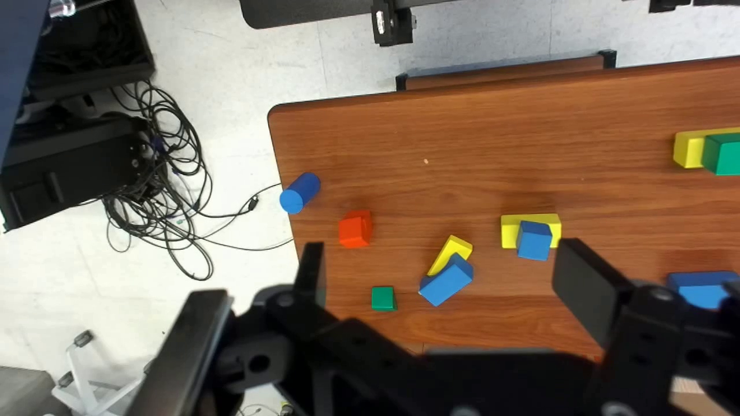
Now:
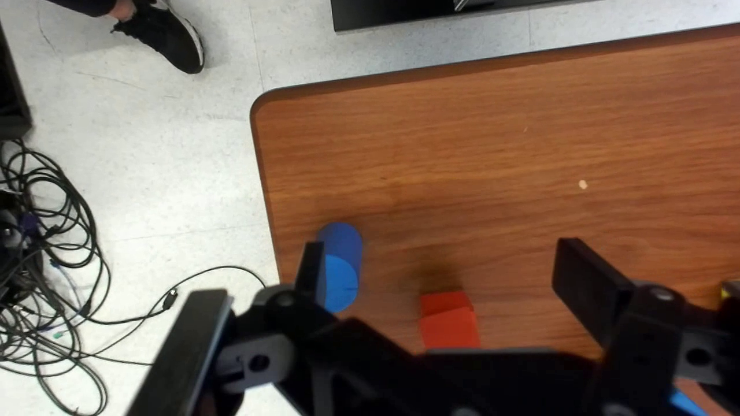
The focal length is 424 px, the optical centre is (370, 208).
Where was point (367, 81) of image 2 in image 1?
[319, 104]
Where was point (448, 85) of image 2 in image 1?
[356, 109]
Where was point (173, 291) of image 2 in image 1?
[255, 197]
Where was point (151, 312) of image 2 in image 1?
[240, 211]
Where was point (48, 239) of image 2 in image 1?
[170, 154]
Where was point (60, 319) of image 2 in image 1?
[180, 211]
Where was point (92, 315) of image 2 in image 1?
[201, 210]
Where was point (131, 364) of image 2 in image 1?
[226, 247]
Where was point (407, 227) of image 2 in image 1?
[342, 177]
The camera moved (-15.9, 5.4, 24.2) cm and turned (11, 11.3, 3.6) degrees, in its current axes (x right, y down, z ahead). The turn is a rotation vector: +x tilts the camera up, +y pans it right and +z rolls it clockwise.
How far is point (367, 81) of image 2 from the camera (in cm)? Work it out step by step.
In image 1: (319, 104)
Lens distortion: small
With the camera's turn undone = (319, 104) rotated by (-11, -11.3, -3.6) degrees = (229, 191)
Disparity in x = 229 - 367 = -138 px
Pixels from centre = 229 - 370 = -141 px
Depth = (focal length * move right - pixels from centre * move ahead) / disparity = (424 * (-15.9) - (-141) * 24.2) / (-138) = (-6741.6 - (-3412.2)) / (-138) = -3329.4 / (-138) = 24.1 cm
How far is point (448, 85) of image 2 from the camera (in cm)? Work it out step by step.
In image 1: (356, 109)
Lens distortion: small
With the camera's turn undone = (356, 109) rotated by (-11, -11.3, -3.6) degrees = (268, 195)
Disparity in x = 268 - 448 = -180 px
Pixels from centre = 268 - 370 = -102 px
Depth = (focal length * move right - pixels from centre * move ahead) / disparity = (424 * (-15.9) - (-102) * 24.2) / (-180) = (-6741.6 - (-2468.4)) / (-180) = -4273.2 / (-180) = 23.7 cm
